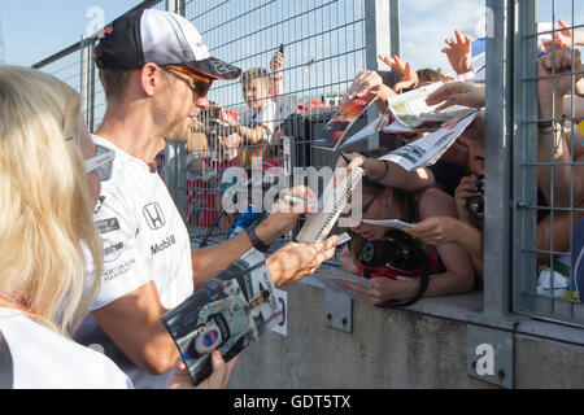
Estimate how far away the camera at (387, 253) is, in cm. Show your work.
Opposite edges: (362, 246), (424, 254)
Physical size ~ 29.1 cm
Size in the image = sqrt((424 - 362)**2 + (254 - 246)**2) = 63 px
Focal length ~ 520 px
Distance from the camera = focal length * physical size / size in the image = 520 * 29.1 / 63 = 240.2 cm
